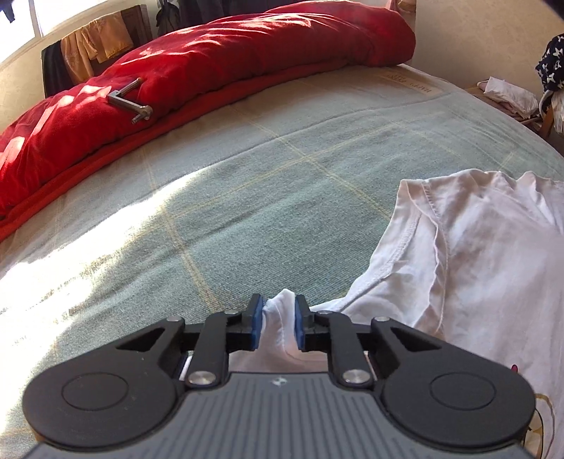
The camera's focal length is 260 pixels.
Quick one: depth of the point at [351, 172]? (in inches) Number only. 10
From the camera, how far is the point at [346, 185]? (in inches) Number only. 9
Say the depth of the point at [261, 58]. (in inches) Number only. 16
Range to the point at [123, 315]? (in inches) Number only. 7
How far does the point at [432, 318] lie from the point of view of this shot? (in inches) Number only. 5
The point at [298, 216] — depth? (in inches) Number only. 9
